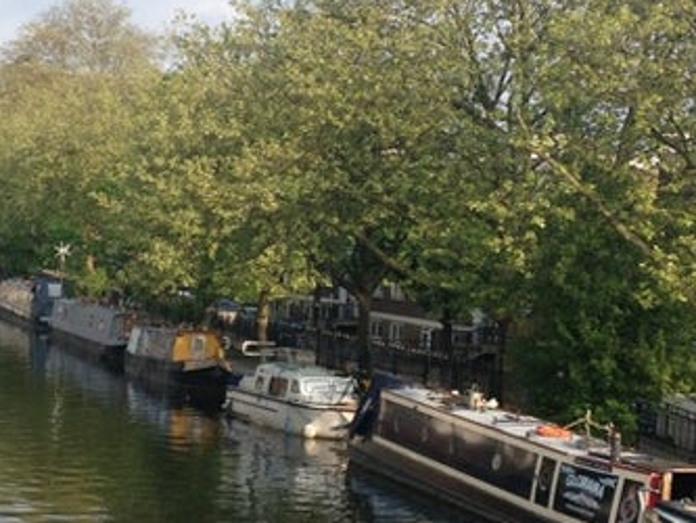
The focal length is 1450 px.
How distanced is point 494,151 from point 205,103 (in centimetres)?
2000

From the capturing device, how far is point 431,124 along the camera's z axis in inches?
1625

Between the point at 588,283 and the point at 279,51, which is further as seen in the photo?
the point at 279,51

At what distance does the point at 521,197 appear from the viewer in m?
34.7

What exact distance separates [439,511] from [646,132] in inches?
426

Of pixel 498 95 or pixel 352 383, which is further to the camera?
pixel 352 383

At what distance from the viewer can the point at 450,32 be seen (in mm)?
40151

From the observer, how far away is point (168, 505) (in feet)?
117

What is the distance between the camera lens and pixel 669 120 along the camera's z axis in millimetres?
32639

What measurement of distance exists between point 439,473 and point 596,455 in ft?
21.3

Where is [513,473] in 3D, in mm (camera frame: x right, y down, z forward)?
(3865, 4990, 34516)

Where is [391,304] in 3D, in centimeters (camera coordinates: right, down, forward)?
(224, 221, 7513)

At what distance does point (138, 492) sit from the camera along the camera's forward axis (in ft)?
122

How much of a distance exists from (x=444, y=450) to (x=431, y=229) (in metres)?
6.26

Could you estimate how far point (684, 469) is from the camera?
3009 cm

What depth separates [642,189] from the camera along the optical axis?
32008mm

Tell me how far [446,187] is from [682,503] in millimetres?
14222

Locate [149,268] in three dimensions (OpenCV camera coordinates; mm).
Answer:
(-7839, 289, 56919)

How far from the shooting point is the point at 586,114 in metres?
37.4

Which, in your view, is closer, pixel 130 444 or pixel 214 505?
pixel 214 505

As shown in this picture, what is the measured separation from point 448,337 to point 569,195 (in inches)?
764
